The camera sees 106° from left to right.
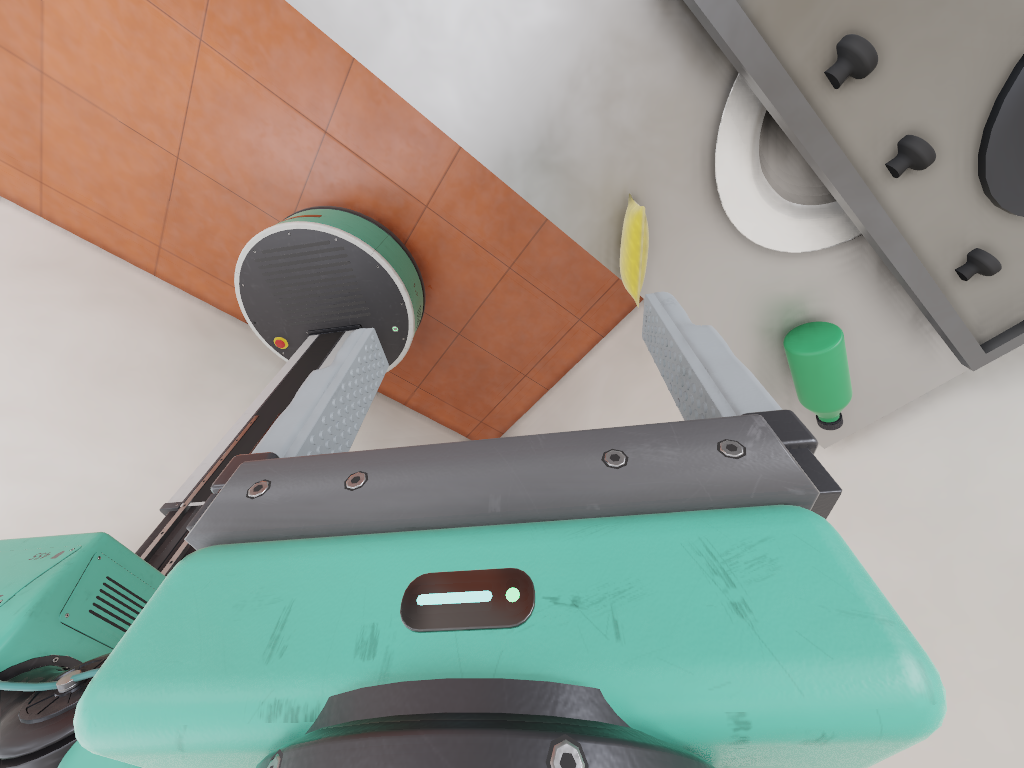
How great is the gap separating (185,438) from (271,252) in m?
0.636

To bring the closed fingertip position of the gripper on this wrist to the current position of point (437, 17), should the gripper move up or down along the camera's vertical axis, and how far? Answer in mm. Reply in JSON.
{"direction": "up", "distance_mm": 312}

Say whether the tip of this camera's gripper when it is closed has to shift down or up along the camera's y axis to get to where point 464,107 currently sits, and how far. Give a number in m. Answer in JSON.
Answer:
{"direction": "up", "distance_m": 0.259}

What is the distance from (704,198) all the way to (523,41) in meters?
0.249

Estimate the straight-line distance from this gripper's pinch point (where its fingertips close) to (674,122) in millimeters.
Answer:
381

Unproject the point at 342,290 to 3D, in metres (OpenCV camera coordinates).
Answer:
(-0.543, -0.300, 1.239)

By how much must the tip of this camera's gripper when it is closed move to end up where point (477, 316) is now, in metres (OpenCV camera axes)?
(-0.140, -0.256, 1.427)

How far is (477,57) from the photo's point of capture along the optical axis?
1.211 ft

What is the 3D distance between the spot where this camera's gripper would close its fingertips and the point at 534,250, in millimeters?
1348

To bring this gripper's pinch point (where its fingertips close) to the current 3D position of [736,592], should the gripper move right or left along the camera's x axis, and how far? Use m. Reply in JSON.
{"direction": "right", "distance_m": 0.031}

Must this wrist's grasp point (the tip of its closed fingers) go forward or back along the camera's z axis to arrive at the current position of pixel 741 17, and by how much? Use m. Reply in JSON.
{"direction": "forward", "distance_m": 0.152}

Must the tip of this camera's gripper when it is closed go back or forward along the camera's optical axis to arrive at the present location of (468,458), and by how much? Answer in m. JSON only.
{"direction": "back", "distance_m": 0.086}

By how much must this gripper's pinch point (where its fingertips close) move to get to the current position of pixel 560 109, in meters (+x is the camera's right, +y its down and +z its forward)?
(0.051, -0.257, 0.229)

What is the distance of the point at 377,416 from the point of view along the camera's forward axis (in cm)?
173.6

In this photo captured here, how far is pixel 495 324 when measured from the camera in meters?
1.611

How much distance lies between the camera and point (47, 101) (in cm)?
117.1

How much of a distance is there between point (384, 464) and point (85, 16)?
5.947ft

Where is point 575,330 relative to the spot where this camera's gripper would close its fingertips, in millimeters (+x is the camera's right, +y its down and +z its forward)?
(268, -203, 1460)

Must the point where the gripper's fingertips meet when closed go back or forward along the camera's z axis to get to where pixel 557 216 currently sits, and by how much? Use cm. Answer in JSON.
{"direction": "forward", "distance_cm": 29.2}

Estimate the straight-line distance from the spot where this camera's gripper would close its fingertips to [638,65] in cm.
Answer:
37.3
